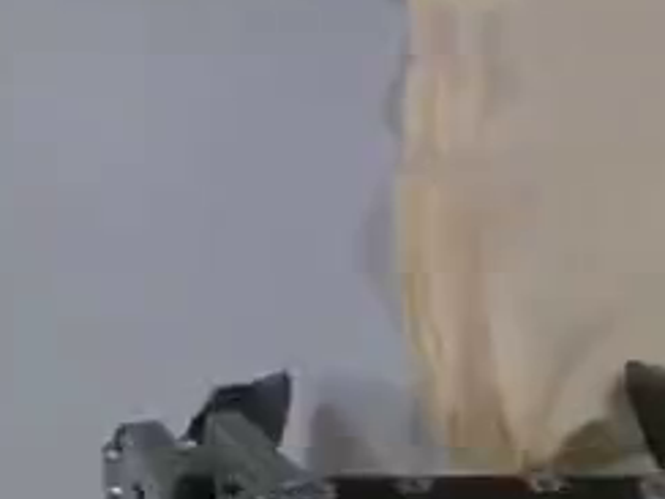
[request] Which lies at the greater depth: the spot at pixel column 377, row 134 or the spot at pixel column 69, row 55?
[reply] That would be the spot at pixel column 69, row 55.
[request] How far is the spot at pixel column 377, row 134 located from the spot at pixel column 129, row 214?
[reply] My estimate is 9.4 cm.
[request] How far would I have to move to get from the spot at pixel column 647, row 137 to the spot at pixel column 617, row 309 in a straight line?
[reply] Around 8.8 cm, point to point.
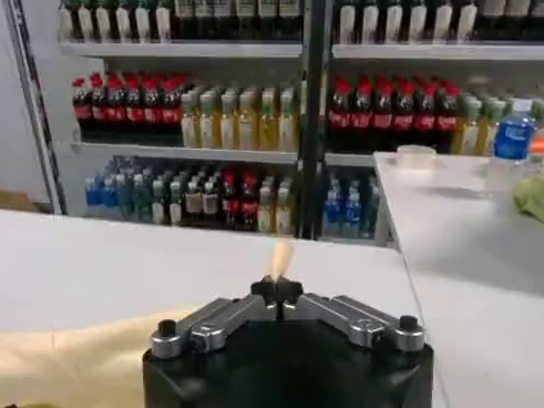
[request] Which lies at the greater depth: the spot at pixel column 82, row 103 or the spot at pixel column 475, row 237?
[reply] That would be the spot at pixel column 82, row 103.
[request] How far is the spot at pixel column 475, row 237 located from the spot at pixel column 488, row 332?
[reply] My estimate is 25.2 cm.
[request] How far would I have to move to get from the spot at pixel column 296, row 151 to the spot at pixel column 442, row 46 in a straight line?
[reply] Around 56.6 cm, point to point.
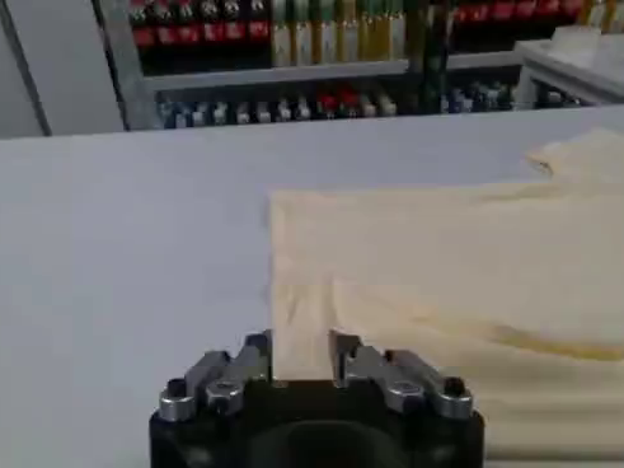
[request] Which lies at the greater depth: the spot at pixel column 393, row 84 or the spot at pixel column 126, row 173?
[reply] That would be the spot at pixel column 393, row 84.
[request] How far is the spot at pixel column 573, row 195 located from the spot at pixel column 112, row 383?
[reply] My estimate is 47.5 cm.
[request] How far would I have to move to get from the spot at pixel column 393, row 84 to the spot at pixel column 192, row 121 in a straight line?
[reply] Around 72.1 cm, point to point.
